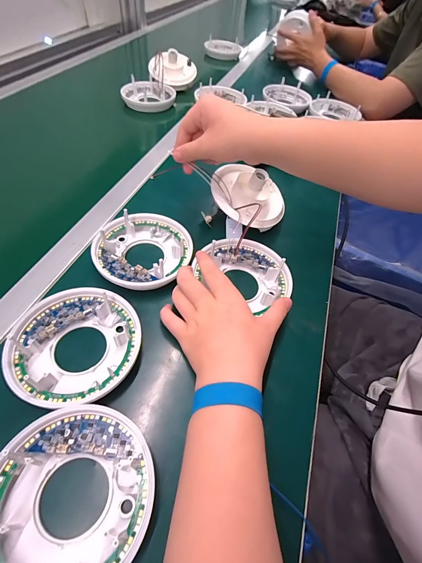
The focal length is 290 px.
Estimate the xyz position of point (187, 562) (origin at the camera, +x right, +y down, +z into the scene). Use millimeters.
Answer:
(-16, 182, 185)

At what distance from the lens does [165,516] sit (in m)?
0.239

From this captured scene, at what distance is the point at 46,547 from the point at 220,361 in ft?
0.628

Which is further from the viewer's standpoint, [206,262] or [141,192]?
[141,192]

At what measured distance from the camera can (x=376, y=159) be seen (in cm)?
33.2

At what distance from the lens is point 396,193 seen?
347 millimetres

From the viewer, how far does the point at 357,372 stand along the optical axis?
0.472 metres

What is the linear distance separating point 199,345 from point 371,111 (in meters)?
0.862

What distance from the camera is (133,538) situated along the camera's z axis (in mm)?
219

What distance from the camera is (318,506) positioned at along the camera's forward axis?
362 mm

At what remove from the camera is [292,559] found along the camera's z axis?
8.52 inches

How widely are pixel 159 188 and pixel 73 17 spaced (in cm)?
111.1

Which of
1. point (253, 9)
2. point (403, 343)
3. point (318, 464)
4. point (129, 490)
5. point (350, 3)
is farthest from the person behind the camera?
point (253, 9)

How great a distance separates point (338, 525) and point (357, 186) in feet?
1.379

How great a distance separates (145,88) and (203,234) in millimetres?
537

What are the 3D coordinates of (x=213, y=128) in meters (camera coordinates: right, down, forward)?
(0.003, -0.187, 0.347)

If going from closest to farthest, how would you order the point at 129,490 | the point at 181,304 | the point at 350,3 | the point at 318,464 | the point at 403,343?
the point at 129,490 < the point at 181,304 < the point at 318,464 < the point at 403,343 < the point at 350,3

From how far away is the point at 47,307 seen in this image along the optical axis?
32.7 cm

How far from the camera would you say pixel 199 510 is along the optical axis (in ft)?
0.645

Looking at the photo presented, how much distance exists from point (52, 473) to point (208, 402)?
0.491 ft

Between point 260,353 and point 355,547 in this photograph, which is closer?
point 260,353

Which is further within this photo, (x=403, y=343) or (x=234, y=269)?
(x=403, y=343)

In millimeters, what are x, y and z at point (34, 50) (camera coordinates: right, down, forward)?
(-560, -736, 908)
